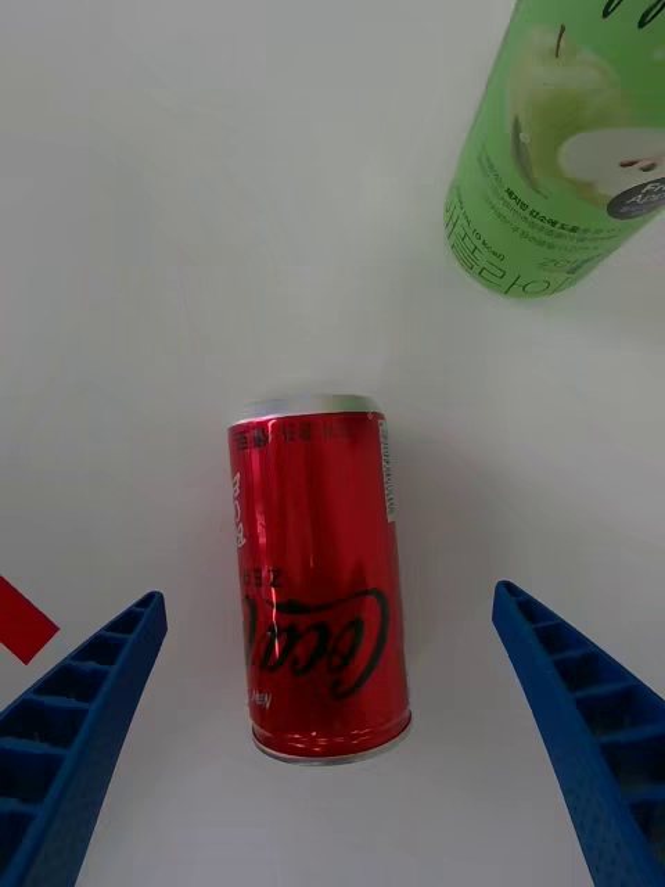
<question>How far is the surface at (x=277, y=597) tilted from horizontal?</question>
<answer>22 degrees.</answer>
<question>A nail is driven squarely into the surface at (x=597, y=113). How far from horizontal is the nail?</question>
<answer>1 degree.</answer>
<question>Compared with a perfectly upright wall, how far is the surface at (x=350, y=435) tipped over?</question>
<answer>60 degrees.</answer>
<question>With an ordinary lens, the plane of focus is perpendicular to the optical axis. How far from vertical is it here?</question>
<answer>86 degrees.</answer>
